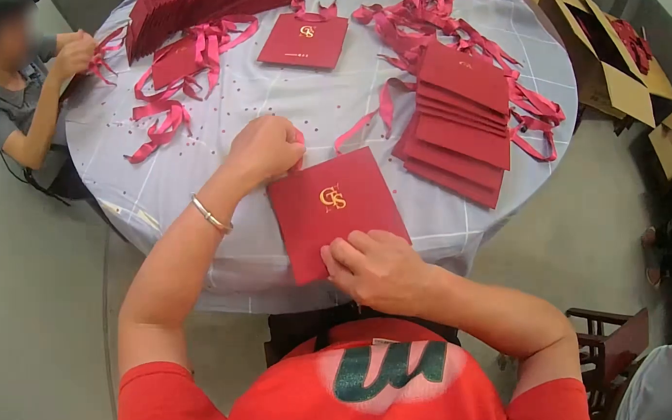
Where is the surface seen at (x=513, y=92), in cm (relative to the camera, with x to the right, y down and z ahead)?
(32.5, -19.9, 43.4)

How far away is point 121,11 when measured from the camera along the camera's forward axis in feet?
2.034

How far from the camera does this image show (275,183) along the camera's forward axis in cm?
38.0

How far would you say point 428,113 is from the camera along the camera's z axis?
0.366m

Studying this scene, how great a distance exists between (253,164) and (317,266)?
13.3 centimetres

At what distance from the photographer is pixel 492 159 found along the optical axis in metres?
0.349

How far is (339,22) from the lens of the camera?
1.595ft

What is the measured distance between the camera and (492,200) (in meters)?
0.367

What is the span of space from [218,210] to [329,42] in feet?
1.218

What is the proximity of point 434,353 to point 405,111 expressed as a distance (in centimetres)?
32.8

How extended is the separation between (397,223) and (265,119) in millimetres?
195

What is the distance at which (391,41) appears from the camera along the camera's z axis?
18.75 inches

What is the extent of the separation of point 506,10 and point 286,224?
714mm

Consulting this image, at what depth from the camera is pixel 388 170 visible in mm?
391

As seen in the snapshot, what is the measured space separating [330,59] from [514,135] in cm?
33.3

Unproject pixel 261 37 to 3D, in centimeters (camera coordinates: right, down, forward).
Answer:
(-13.7, -33.6, 49.8)

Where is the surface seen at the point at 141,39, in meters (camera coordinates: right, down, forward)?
(-0.419, -0.379, 0.474)

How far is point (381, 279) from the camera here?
10.74 inches
